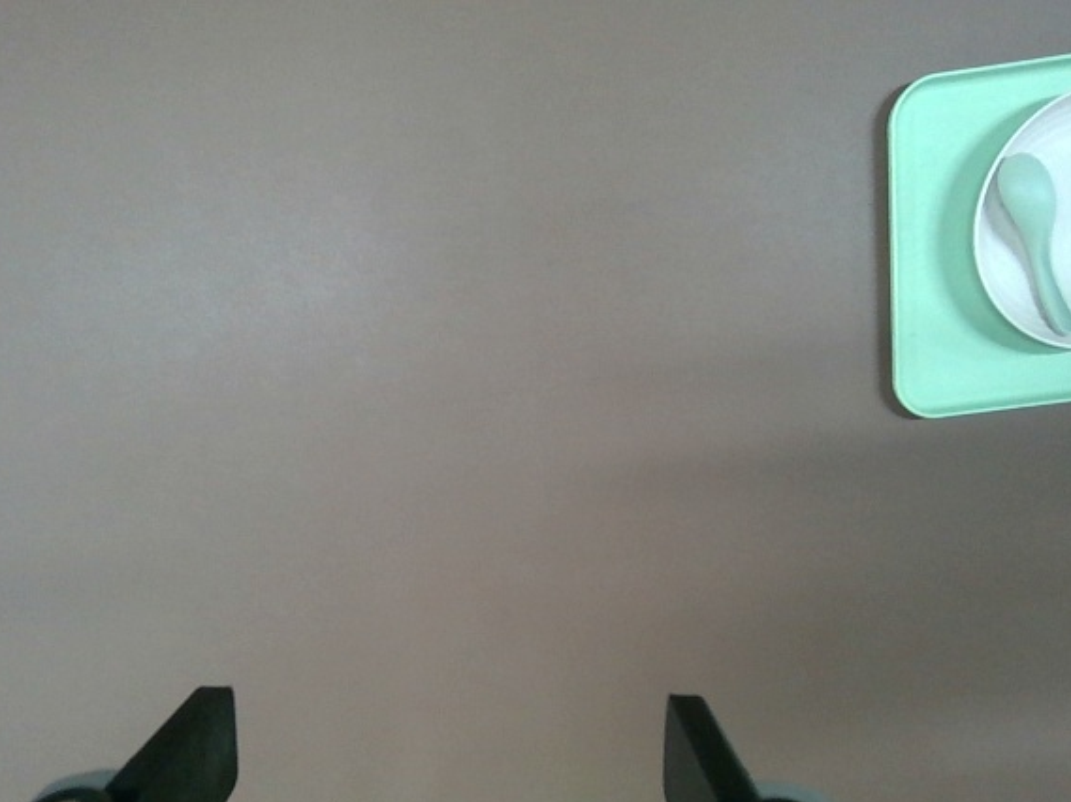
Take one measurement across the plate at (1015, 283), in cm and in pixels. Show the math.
Actual size ≈ 16.8 cm
Edges: (1033, 115), (1033, 337)
Size in the image = 337 - 115 = 222 px
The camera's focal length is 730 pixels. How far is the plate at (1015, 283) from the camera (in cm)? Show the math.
Distance from the camera = focal length × actual size / size in the image = 730 × 16.8 / 222 = 55.2 cm
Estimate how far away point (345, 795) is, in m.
0.688
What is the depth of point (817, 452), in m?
0.617
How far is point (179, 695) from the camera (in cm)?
67.1
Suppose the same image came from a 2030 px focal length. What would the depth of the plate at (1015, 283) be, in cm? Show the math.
Distance from the camera = focal length × actual size / size in the image = 2030 × 16.8 / 222 = 153.6 cm
